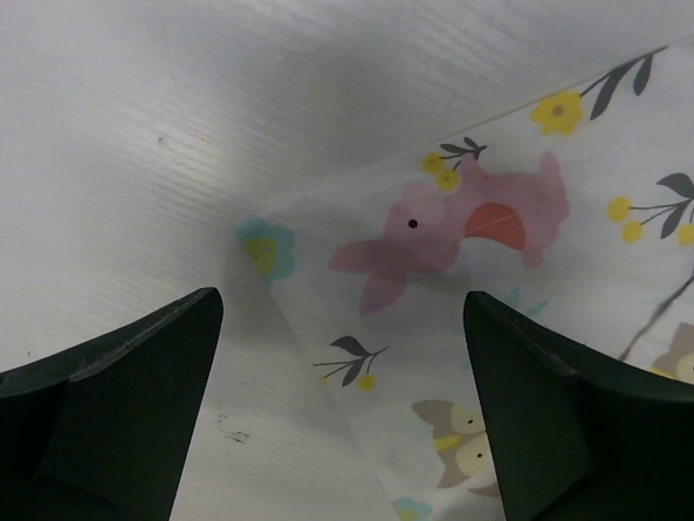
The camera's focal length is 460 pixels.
I need the approach-axis distance from the fingertips to the placemat at x=516, y=264. Roughly is fine.
Answer:
~11 millimeters
left or right of the gripper, the placemat at x=516, y=264?
Answer:
right
